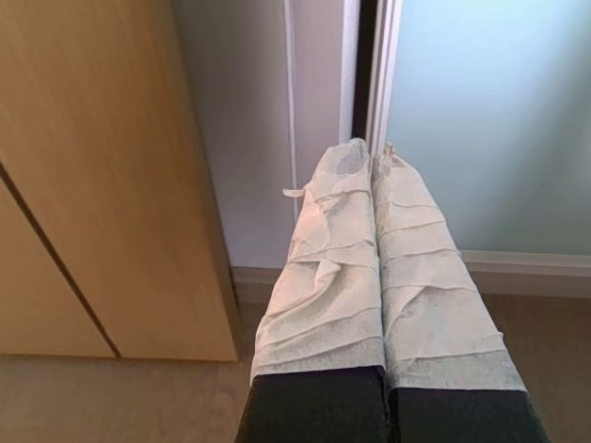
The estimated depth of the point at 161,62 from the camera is 15.0 inches.
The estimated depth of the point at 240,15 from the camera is 18.8 inches.
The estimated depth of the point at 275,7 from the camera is 18.6 inches.
